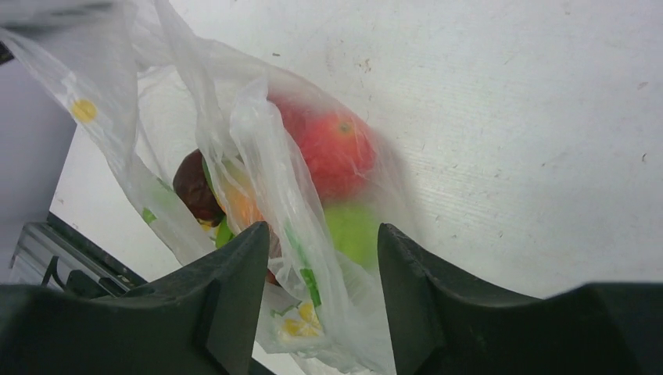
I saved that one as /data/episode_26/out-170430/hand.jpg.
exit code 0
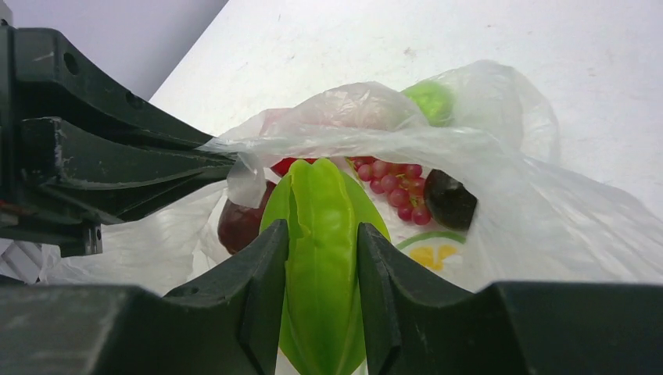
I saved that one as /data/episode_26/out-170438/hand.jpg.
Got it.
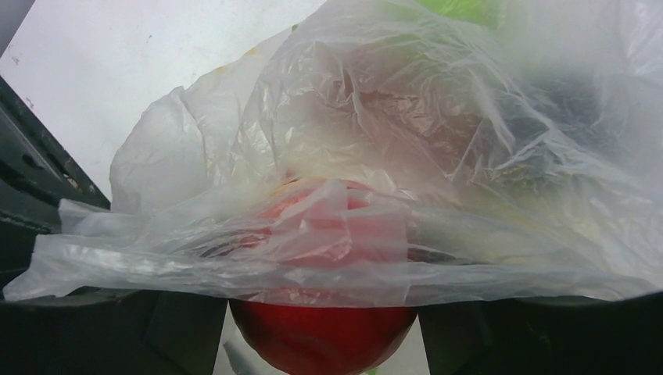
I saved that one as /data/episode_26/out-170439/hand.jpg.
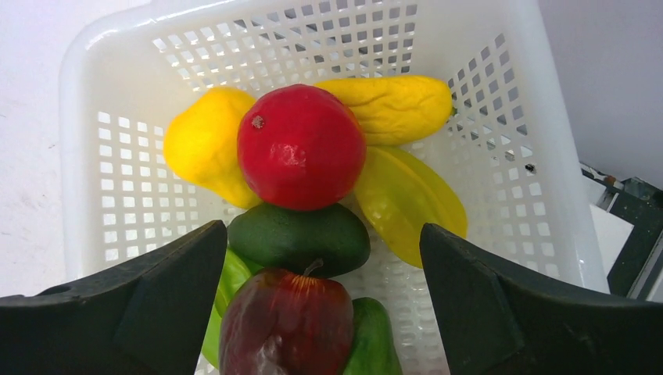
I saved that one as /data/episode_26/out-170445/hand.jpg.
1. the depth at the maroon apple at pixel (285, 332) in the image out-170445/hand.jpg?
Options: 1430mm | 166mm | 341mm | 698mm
166mm
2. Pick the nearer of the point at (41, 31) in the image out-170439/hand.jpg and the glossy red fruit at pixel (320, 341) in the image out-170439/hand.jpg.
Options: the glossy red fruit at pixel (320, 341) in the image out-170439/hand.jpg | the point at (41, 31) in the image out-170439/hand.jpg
the glossy red fruit at pixel (320, 341) in the image out-170439/hand.jpg
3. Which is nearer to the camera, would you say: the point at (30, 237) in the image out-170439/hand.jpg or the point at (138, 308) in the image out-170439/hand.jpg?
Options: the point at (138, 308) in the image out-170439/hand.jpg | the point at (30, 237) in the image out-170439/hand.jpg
the point at (138, 308) in the image out-170439/hand.jpg
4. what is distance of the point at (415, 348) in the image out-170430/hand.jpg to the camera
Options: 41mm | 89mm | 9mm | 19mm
89mm
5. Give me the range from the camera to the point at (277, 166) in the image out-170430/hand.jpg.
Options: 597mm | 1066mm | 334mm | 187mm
187mm
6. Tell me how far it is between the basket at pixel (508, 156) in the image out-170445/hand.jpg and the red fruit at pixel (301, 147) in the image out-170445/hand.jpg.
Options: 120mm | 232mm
120mm
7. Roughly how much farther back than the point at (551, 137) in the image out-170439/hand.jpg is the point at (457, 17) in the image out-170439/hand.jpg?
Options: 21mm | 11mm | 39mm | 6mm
39mm
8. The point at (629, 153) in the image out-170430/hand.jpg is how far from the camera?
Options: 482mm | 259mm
259mm
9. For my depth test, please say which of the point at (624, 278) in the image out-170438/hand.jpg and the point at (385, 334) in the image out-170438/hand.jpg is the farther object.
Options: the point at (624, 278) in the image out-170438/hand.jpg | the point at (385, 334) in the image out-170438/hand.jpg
the point at (624, 278) in the image out-170438/hand.jpg
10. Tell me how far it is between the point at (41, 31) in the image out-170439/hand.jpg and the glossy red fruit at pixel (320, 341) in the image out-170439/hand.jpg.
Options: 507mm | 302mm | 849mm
507mm
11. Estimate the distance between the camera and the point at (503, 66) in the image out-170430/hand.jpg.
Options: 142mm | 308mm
308mm
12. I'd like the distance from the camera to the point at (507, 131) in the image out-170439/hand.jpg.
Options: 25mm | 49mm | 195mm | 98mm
195mm
